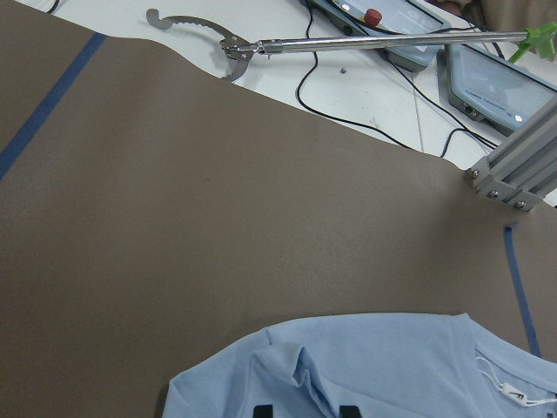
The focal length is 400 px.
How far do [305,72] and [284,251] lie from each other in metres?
0.390

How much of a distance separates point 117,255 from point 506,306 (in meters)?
0.298

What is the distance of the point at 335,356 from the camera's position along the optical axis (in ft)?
0.829

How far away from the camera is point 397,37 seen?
0.661m

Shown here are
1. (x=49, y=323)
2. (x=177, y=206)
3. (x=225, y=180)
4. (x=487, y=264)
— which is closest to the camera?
(x=49, y=323)

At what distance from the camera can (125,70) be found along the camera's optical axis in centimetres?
32.4

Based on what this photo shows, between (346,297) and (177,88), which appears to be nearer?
(346,297)

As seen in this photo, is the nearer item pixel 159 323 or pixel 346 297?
pixel 159 323

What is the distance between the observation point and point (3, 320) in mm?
201

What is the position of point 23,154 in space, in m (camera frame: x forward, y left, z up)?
(0.254, 0.161, 0.036)

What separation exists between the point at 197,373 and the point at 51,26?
0.294 meters

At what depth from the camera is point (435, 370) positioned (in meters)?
0.272

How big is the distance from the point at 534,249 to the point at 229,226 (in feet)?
0.973

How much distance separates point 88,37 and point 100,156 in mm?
125

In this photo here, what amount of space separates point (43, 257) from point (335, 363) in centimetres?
18.1

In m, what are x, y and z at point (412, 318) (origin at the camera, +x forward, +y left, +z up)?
(0.289, -0.096, -0.076)

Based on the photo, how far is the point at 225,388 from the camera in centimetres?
22.0

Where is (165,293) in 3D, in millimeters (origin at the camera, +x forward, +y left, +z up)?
(237, 66, -48)

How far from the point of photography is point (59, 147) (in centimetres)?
26.5

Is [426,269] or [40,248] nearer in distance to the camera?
[40,248]

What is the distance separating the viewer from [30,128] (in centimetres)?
26.6

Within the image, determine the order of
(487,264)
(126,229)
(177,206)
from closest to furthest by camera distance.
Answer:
(126,229) → (177,206) → (487,264)

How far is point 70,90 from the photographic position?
0.295 meters
